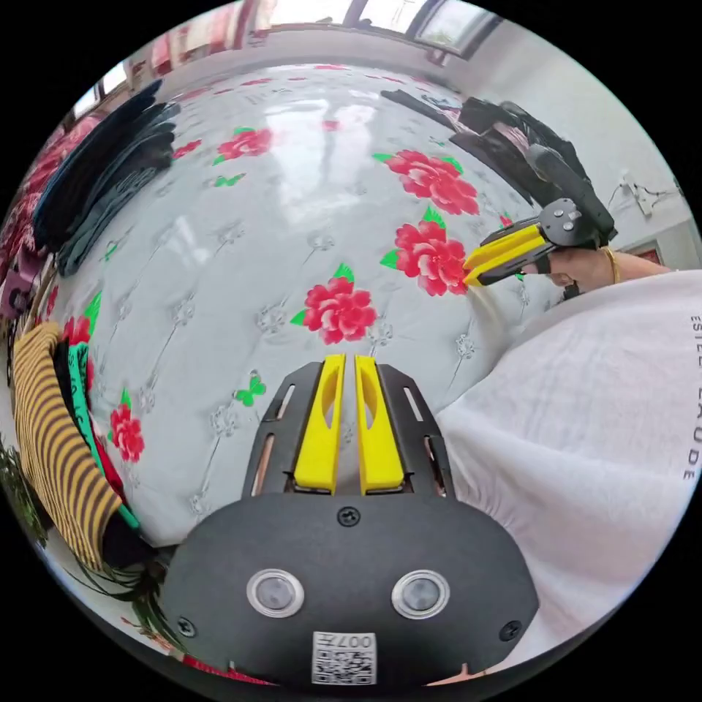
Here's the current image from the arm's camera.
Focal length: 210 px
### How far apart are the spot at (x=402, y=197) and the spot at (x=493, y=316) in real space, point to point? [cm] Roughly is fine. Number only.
23

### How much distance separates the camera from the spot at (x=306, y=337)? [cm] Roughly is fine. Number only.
21

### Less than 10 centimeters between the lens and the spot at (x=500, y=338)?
No

